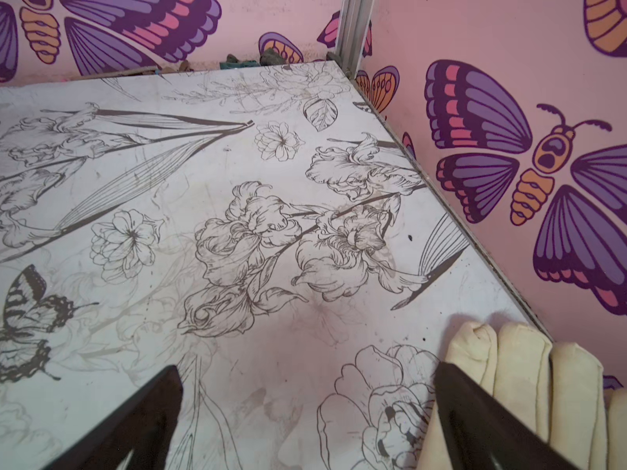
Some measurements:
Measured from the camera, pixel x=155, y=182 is 252 millimetres away.
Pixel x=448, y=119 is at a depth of 313 millimetres.
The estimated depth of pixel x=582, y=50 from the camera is 195 millimetres.
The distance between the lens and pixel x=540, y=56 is 218 millimetres.
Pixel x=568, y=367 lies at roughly 187 millimetres from the camera.
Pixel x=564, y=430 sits 170 millimetres from the camera.
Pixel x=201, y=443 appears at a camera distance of 157 millimetres.
